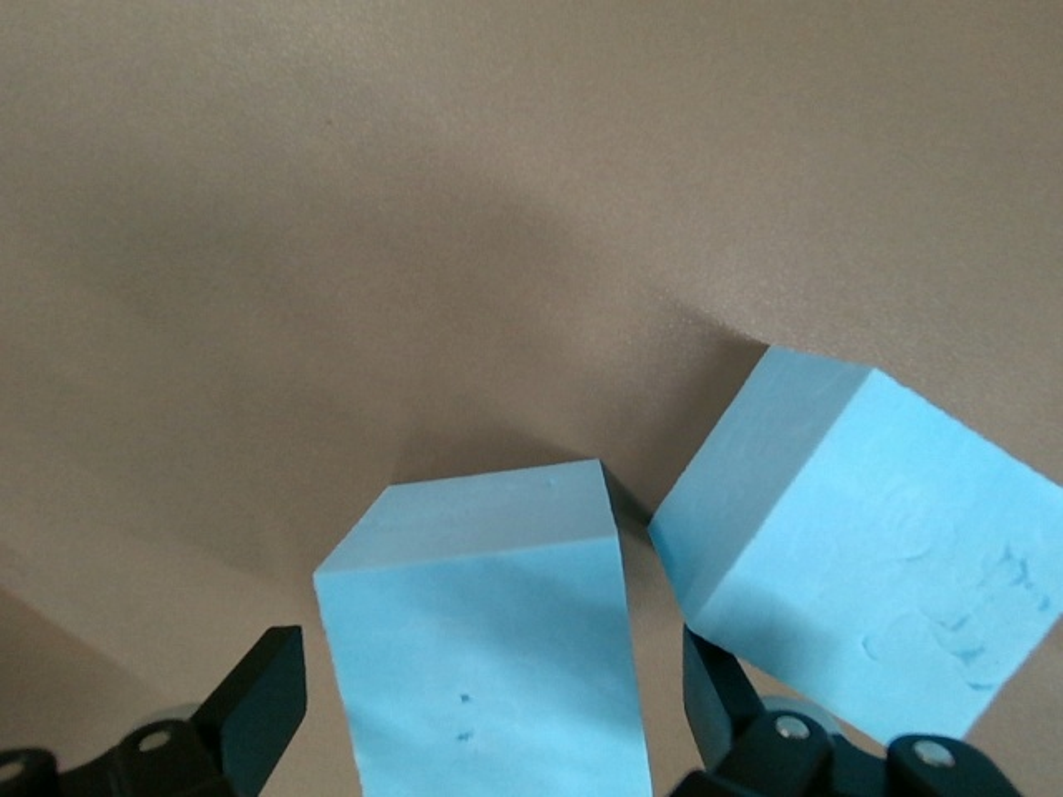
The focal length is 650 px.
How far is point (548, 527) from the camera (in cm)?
13.2
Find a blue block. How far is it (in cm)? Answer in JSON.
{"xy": [484, 638], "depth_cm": 12.4}
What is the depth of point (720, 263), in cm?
17.0
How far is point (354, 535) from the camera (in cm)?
14.6
